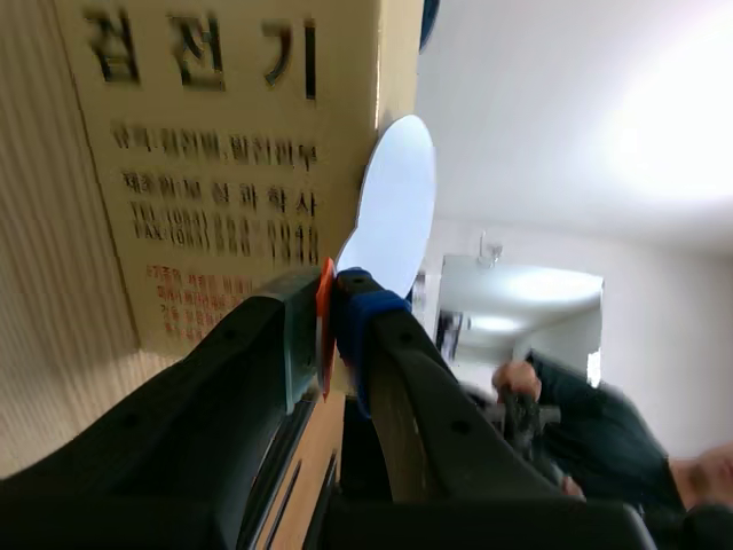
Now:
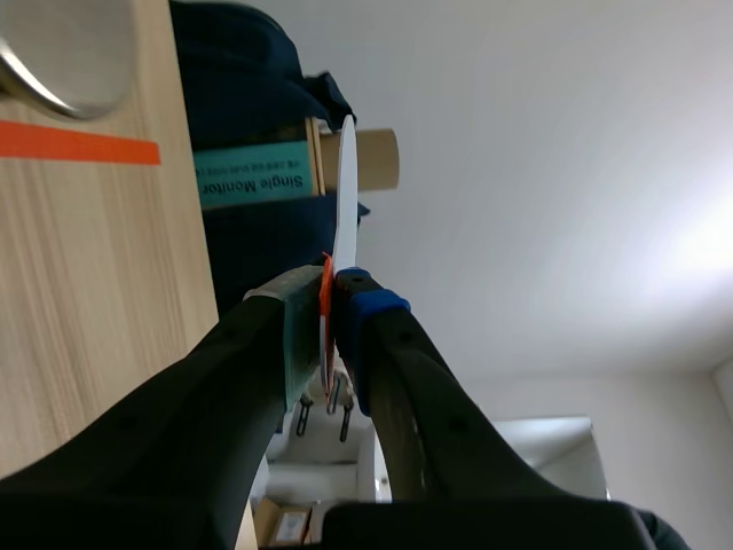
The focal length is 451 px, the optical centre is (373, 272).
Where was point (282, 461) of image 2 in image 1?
hidden
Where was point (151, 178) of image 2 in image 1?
out of view
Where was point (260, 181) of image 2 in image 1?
out of view
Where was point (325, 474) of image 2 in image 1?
hidden
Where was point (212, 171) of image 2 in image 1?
out of view
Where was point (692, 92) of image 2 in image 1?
out of view
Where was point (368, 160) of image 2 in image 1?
out of view
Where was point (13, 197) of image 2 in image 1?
out of view
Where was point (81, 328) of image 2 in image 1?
out of view
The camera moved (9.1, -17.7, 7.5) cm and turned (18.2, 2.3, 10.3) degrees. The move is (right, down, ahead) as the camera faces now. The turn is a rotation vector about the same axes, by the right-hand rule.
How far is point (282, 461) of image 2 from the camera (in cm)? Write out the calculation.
Match in image 1: hidden, so can't triangulate
Depth by eye ≈ 237.6 cm
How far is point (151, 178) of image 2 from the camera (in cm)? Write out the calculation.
Match in image 1: out of view, so can't triangulate
Depth by eye ≈ 37.7 cm
